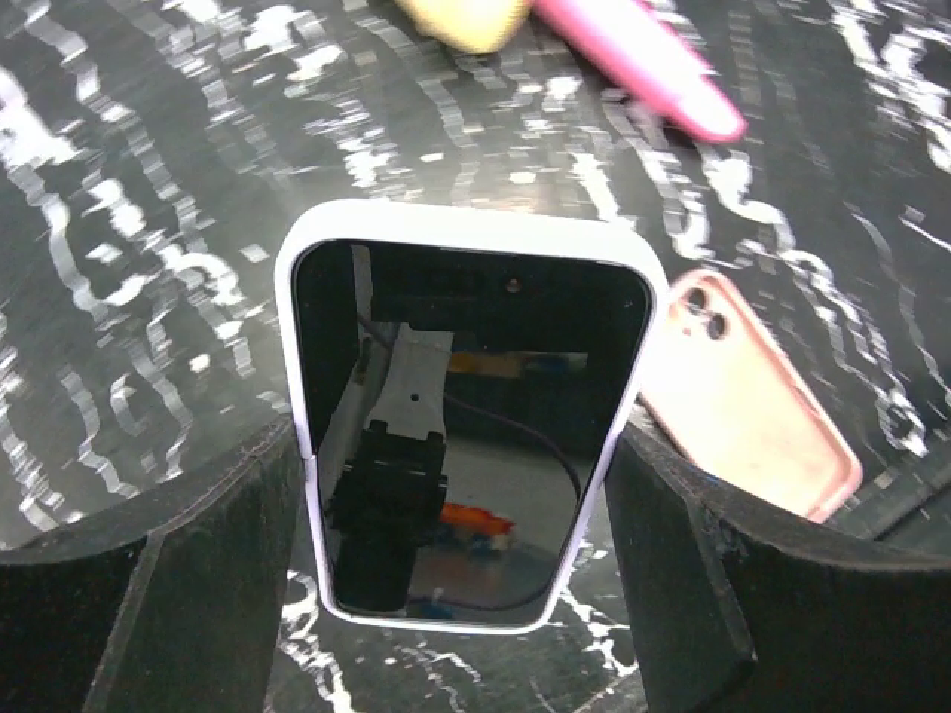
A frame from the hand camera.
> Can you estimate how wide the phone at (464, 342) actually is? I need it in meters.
The real width of the phone at (464, 342) is roughly 0.073 meters.
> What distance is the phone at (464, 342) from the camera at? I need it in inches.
The distance from the camera to the phone at (464, 342) is 4.9 inches.
